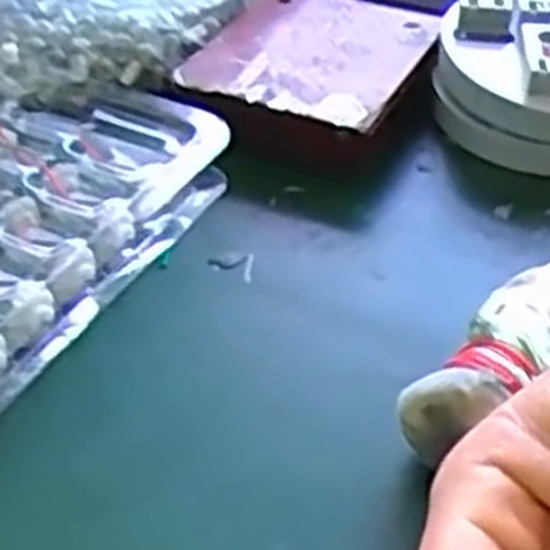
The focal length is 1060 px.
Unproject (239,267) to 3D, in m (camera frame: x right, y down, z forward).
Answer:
(-0.012, -0.003, 0.366)

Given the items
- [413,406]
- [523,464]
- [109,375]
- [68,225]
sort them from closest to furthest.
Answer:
[523,464]
[413,406]
[109,375]
[68,225]

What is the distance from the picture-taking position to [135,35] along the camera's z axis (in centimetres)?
44.5

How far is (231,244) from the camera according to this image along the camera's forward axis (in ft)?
1.226

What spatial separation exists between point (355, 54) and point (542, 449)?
0.231 meters

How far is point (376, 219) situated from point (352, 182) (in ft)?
0.081

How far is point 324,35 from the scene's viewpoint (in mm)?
430

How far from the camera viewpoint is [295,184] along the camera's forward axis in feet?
1.295

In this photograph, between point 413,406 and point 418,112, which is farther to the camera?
point 418,112

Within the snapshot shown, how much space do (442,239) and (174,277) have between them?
95mm

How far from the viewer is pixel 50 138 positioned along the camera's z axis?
0.391 metres

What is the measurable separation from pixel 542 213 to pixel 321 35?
121 mm

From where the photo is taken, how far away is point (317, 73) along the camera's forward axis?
407 millimetres

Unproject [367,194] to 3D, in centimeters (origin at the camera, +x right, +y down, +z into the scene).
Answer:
(3.5, -3.0, 39.6)

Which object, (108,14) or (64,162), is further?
(108,14)

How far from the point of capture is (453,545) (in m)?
0.216

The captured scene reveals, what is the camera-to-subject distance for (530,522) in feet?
0.724

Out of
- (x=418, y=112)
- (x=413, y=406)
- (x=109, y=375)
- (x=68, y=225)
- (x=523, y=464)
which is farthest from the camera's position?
(x=418, y=112)

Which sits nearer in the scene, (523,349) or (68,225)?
(523,349)

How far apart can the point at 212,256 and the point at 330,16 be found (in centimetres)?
13.4

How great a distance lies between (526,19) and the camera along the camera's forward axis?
0.404 meters

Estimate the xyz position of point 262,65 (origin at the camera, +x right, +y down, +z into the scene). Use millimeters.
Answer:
(-5, -82, 411)
